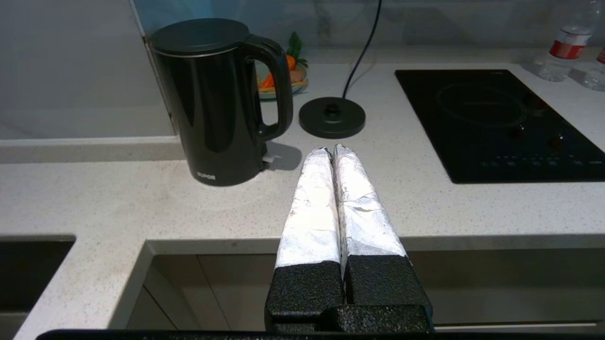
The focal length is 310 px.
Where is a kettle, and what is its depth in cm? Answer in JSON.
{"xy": [206, 50], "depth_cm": 37.0}
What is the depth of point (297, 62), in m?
0.813
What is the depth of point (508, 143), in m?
0.592
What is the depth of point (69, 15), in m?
0.412
